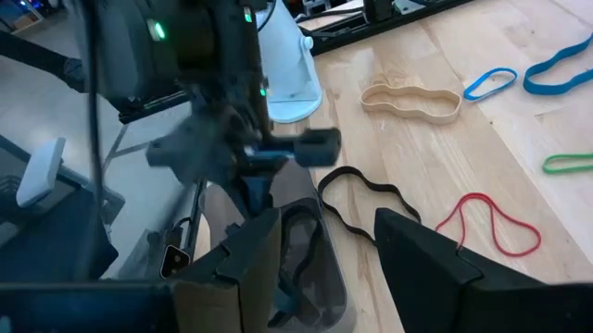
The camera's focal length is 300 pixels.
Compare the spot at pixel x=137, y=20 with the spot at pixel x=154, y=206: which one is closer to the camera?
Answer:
That's the spot at pixel x=137, y=20.
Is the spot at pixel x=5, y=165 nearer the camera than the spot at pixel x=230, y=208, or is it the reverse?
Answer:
The spot at pixel x=230, y=208.
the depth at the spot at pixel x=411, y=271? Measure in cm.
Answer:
Around 7.9 centimetres.
